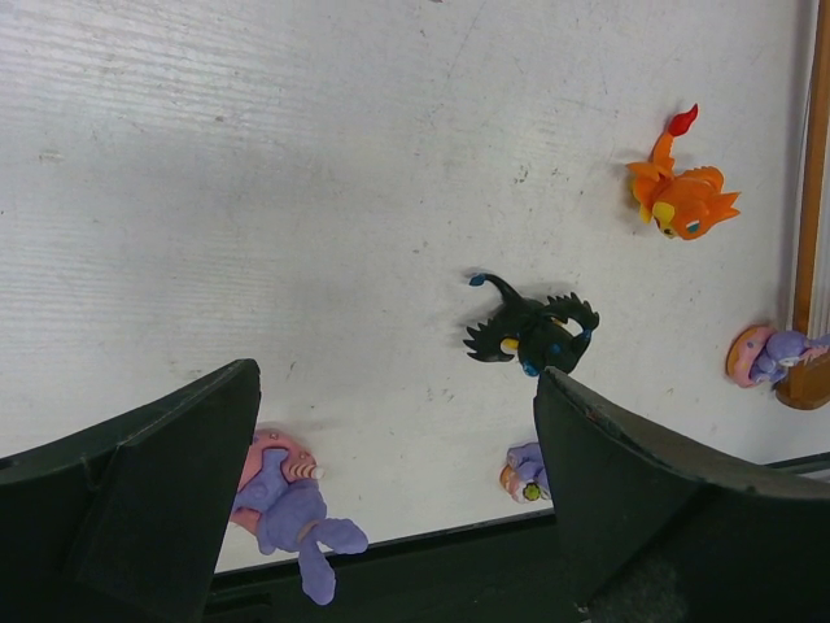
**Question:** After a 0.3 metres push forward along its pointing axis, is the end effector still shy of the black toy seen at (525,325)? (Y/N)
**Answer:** N

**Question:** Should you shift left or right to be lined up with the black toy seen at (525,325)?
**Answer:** right

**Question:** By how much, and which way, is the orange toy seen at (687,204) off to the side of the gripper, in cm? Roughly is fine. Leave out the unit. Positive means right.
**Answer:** +17

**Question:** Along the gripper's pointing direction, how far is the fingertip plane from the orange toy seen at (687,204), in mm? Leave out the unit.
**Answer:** 174

